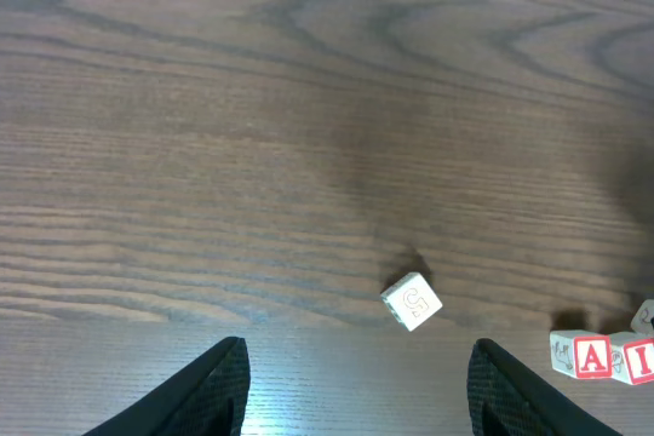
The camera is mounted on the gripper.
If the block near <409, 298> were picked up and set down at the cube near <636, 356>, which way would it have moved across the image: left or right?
Right
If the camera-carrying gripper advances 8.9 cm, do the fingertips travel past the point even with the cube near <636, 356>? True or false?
False
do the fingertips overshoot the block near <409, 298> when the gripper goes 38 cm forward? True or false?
True
